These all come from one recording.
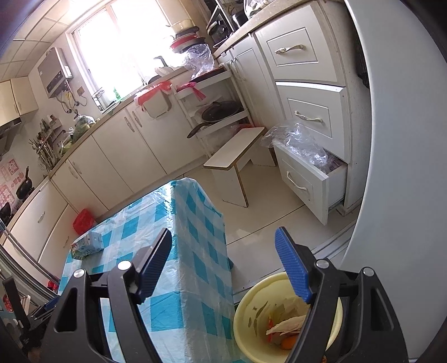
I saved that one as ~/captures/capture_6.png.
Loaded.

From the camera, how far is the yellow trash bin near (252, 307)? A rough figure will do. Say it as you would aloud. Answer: three hundred twenty-seven millimetres
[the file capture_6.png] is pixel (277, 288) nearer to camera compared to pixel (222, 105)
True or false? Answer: true
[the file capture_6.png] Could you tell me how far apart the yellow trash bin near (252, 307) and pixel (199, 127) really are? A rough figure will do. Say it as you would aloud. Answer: nine hundred fifty-two millimetres
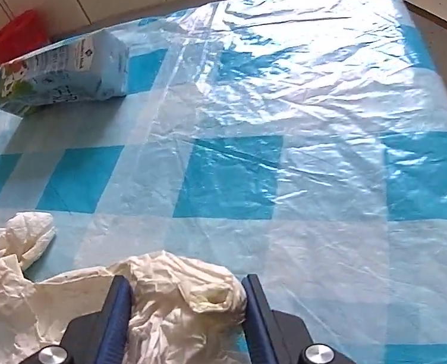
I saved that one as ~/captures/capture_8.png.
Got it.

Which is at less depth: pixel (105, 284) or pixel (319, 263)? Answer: pixel (105, 284)
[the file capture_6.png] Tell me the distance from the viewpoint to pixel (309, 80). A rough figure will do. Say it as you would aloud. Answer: three hundred sixty-eight millimetres
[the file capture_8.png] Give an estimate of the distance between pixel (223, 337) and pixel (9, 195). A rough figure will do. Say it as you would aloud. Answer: two hundred twenty-two millimetres
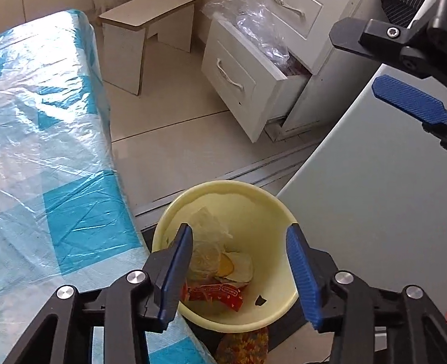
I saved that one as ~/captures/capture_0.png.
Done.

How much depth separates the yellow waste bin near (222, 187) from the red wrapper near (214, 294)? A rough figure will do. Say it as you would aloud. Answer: seventy-two millimetres
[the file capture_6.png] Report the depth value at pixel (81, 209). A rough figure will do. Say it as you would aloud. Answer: one thousand three hundred six millimetres
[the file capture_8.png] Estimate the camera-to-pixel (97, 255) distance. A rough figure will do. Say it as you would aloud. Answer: one hundred ninety-four millimetres
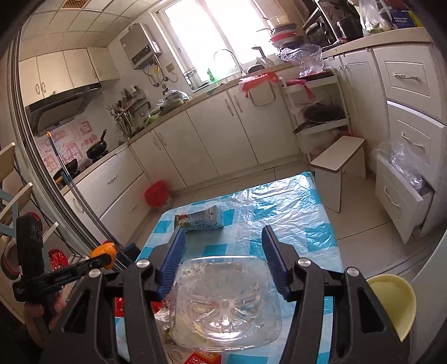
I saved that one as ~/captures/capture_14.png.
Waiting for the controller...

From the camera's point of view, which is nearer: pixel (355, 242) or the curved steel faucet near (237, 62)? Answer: pixel (355, 242)
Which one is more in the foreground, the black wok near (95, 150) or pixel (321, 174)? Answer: pixel (321, 174)
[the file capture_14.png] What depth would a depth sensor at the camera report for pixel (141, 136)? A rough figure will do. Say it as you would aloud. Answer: one thousand four hundred sixty-four millimetres
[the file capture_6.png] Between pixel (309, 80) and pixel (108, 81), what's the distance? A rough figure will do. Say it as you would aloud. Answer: one thousand nine hundred twenty-five millimetres
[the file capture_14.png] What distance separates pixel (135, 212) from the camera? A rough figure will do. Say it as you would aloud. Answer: one thousand four hundred fifty-nine millimetres
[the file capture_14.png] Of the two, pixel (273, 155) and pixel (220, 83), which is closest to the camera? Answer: pixel (273, 155)
